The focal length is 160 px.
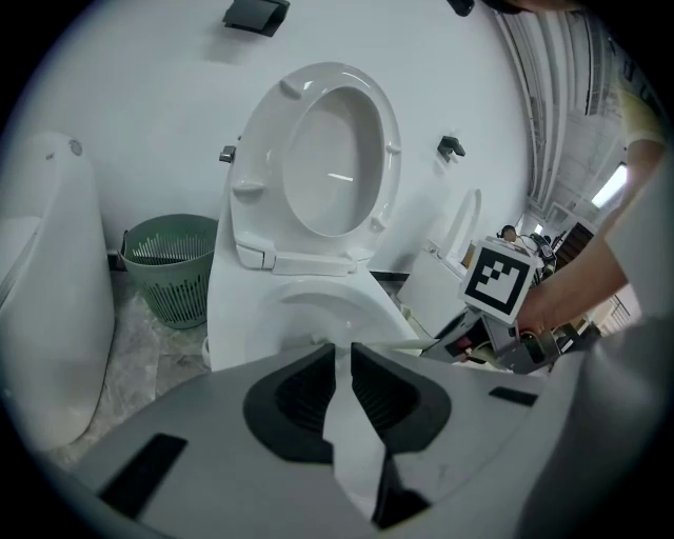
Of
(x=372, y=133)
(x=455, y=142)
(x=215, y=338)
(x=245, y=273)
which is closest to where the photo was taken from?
(x=215, y=338)

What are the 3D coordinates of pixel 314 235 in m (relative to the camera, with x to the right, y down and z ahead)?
(-0.049, -0.061, 0.292)

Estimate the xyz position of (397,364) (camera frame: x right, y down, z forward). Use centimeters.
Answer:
(2.9, 5.0, 7.2)

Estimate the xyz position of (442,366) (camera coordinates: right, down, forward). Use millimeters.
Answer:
(51, 49, 63)

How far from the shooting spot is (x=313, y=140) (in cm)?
26.8

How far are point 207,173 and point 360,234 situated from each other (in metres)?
0.589

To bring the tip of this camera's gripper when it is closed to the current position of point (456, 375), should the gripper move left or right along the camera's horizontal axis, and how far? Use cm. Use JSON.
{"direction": "right", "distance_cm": 4.4}

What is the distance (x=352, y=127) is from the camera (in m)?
0.293

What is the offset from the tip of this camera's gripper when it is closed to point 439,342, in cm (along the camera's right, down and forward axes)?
(12.6, 4.9, 7.3)

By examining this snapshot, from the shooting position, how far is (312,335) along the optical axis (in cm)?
41.7

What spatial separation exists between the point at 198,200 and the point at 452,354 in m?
0.831

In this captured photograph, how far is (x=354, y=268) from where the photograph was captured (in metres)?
0.390

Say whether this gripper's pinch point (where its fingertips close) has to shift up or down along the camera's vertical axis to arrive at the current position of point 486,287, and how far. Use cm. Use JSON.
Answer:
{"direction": "up", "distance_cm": 3.3}

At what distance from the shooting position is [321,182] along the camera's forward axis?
1.049ft

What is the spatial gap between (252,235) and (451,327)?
0.358 m

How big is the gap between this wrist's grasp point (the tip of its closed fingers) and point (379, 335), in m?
0.270

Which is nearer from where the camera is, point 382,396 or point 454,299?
point 382,396

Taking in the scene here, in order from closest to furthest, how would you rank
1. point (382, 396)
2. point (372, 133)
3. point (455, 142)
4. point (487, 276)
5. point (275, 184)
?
point (382, 396) < point (487, 276) < point (275, 184) < point (372, 133) < point (455, 142)

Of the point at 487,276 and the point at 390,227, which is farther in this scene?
the point at 390,227

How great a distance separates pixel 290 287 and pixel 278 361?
0.232 meters

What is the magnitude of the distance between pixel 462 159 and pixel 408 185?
55.9 cm

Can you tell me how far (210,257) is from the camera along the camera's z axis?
1.210 feet

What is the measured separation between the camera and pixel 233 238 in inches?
10.40

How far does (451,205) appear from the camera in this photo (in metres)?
1.093

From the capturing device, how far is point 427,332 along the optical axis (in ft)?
3.245

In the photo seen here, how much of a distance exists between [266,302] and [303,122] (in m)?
0.341

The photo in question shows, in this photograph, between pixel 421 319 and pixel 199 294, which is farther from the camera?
pixel 421 319
